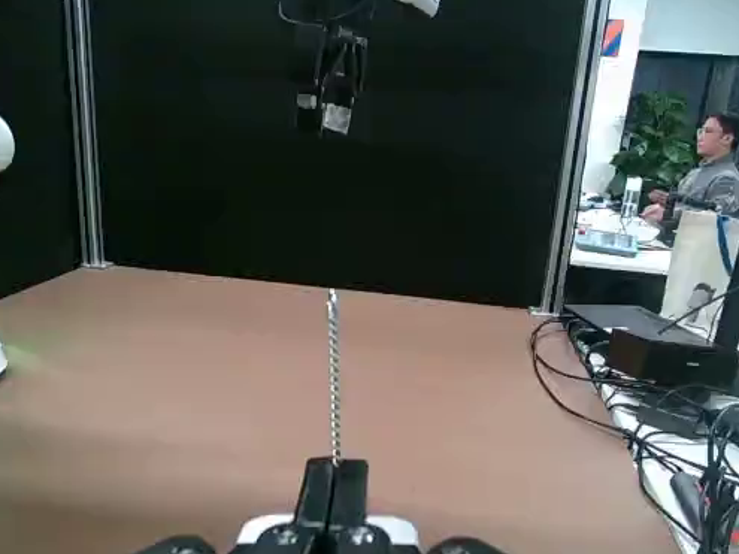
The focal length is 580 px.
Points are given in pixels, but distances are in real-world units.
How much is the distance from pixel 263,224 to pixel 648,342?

0.91m

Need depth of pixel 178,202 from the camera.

1.47m

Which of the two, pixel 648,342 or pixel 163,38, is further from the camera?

Pixel 163,38

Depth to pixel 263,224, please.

1.45m

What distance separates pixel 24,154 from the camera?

1.25m

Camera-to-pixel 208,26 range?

1.34m

